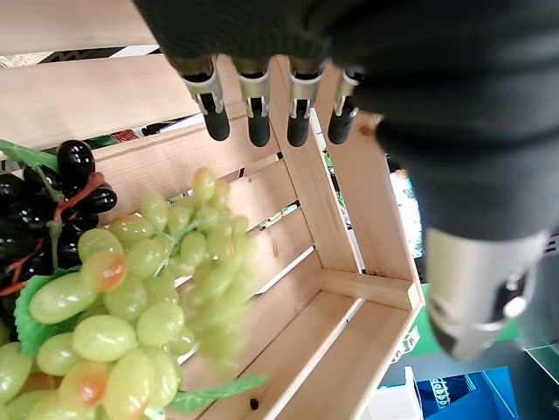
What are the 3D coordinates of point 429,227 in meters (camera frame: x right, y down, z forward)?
(0.056, 0.001, 0.106)

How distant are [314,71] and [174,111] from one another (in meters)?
0.191

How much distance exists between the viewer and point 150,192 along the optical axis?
0.242m

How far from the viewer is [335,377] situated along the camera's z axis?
25.5 centimetres

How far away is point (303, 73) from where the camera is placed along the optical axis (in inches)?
4.84

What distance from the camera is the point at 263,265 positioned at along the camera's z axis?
0.320 meters

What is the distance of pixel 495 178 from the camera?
7.7 cm

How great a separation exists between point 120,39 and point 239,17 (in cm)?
23.7

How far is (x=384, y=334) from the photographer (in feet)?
0.933

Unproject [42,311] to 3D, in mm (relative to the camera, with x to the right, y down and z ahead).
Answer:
(-118, 41, 133)

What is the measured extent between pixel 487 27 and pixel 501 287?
0.098 meters

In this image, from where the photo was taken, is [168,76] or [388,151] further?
[168,76]

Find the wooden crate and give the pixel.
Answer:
[374, 219]

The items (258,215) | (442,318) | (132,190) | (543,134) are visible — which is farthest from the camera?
(258,215)

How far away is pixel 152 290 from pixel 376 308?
0.248 meters

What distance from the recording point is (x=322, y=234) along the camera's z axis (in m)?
0.358

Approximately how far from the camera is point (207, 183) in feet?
0.715

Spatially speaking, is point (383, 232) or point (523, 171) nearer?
point (523, 171)
